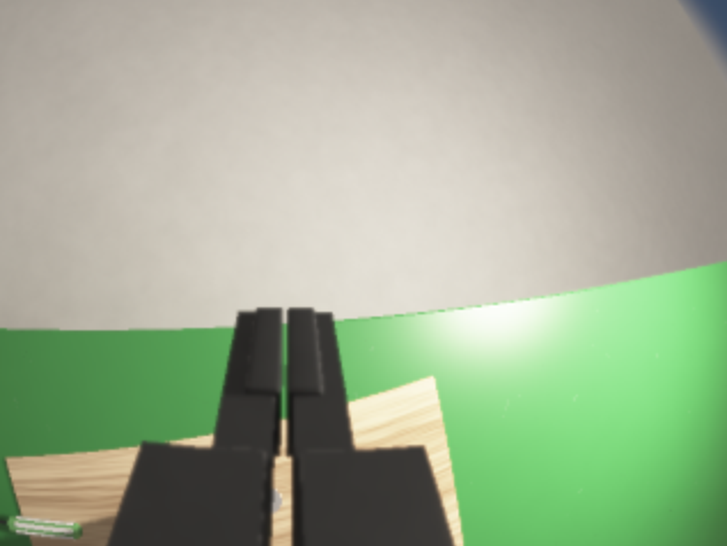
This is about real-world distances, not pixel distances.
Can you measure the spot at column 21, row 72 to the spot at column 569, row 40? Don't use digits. two hundred forty-three centimetres
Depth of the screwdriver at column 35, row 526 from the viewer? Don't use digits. twenty-two centimetres
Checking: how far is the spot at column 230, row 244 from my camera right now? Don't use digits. one hundred two centimetres
